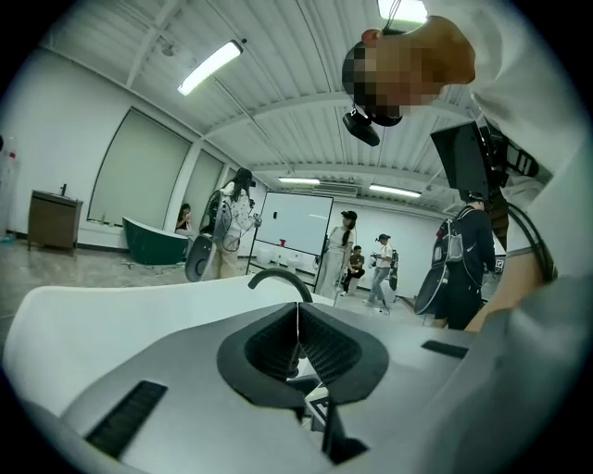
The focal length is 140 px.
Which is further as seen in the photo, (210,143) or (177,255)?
(210,143)

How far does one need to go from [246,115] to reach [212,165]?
2.421 meters

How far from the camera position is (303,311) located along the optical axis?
9.6cm

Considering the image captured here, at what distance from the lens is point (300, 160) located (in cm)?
465.4

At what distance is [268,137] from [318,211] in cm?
278.0

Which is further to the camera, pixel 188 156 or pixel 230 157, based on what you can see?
pixel 230 157

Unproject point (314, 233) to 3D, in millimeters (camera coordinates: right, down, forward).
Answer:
(342, -63, 2957)

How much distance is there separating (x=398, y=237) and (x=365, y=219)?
1.585 m

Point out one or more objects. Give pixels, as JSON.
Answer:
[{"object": "spout", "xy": [278, 272]}]

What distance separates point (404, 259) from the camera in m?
4.848

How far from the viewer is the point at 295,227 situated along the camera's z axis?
3108mm

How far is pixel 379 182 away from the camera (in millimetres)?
4555

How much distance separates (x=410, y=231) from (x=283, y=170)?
5666 mm

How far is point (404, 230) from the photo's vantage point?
4.995m

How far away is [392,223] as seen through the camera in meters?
5.152

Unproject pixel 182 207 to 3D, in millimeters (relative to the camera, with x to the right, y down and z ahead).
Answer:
(-3643, -906, 3592)

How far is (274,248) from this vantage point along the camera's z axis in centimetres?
454.1
